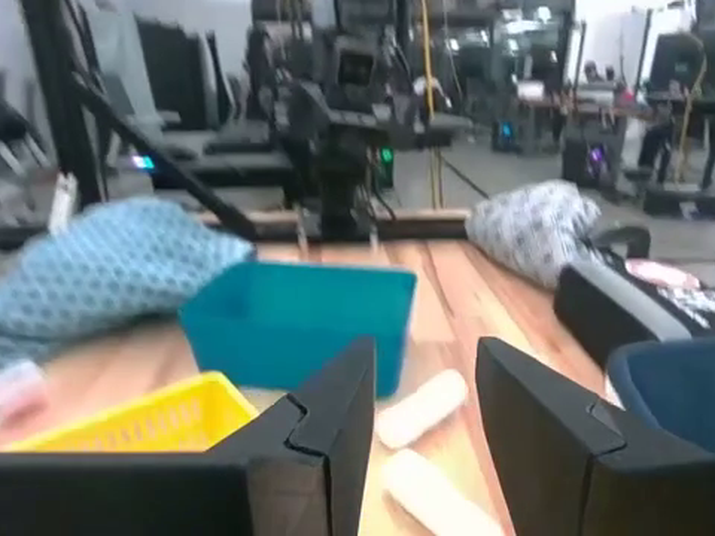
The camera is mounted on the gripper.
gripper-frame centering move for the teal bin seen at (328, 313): 7.3 centimeters to the left and 15.4 centimeters down
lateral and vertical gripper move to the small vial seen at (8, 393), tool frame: 29.1 centimeters to the left and 15.2 centimeters down
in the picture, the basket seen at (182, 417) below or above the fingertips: below
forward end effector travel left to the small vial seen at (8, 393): 20.0 centimeters
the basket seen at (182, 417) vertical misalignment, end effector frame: 13.8 centimeters down
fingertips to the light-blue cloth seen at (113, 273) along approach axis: 31.9 centimeters
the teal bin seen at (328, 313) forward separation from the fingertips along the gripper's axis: 34.3 centimeters
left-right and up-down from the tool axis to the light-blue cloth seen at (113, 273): 26.7 centimeters to the left and 10.3 centimeters down
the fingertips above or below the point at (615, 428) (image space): above
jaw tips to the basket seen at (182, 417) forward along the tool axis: 15.6 centimeters
